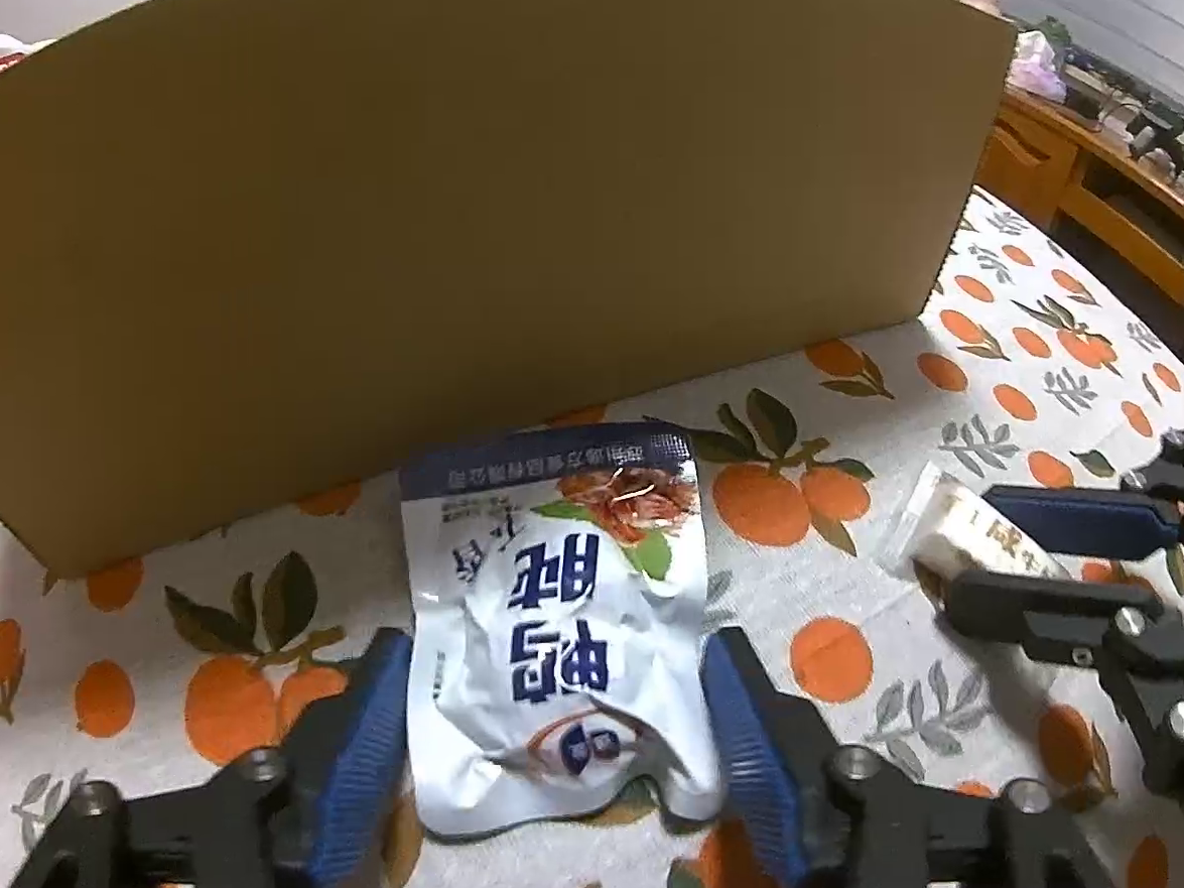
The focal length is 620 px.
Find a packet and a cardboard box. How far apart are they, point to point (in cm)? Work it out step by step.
Packet: pixel (556, 547), depth ≈ 12.4 cm
Cardboard box: pixel (304, 220), depth ≈ 9.4 cm
Difference in the image plane ≈ 7.3 cm
Depth difference = 12.4 − 9.4 = 3.0 cm
Total distance = √(difference in the image plane² + depth difference²) = √(7.3² + 3.0²) = 7.9 cm
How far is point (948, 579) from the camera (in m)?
0.13
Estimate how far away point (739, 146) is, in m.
0.12
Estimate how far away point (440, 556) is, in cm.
12.7
